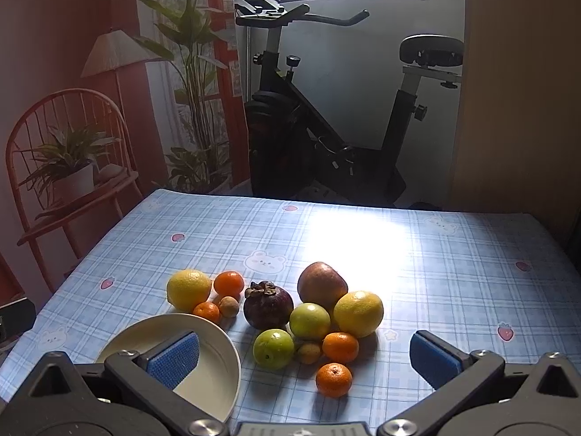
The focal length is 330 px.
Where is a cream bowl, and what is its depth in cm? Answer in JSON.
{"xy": [216, 360], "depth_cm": 36.3}
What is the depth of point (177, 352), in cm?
11.0
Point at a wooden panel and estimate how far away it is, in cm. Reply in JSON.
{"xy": [536, 92], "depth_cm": 44.7}
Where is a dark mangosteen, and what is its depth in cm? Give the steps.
Pixel: (268, 306)
Opposite edges: (244, 294), (288, 320)
Size in pixels = sqrt((288 - 244)**2 + (320 - 294)**2) = 51 px
True size ~ 6.0 cm
Depth = focal length * true size / size in pixels = 330 * 6.0 / 51 = 38.8 cm
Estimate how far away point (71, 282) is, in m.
0.491
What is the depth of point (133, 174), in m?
0.965
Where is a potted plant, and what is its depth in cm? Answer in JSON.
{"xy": [70, 172], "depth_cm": 77.5}
